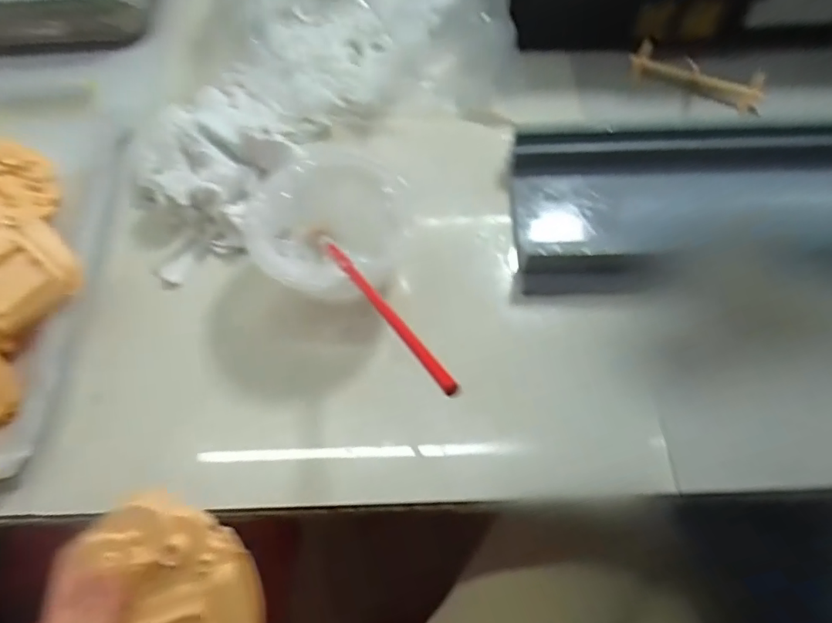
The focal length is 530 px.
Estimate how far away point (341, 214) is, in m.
0.354
